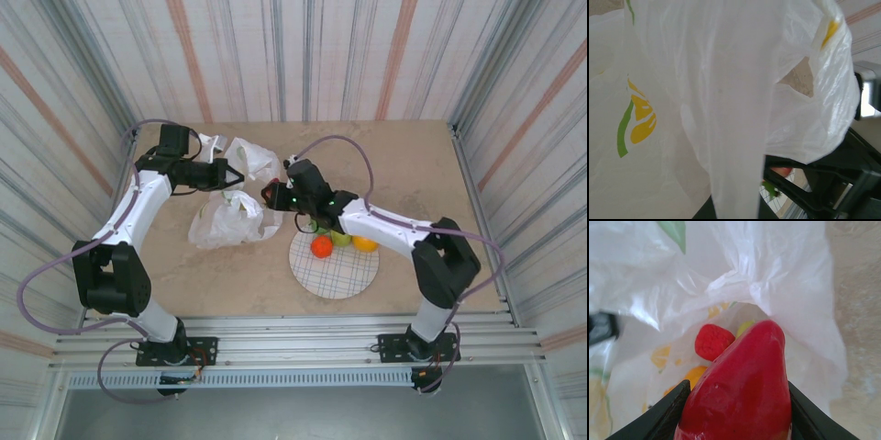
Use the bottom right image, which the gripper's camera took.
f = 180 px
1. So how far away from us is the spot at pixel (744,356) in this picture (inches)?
3.4 inches.
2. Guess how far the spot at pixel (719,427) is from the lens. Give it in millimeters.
72 millimeters.
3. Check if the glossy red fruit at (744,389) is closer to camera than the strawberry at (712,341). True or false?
True.
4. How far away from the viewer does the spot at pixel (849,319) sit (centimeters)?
22.4 centimeters.
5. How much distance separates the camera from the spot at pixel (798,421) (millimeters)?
75 millimeters.
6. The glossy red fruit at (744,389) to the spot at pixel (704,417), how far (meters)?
0.020 meters.
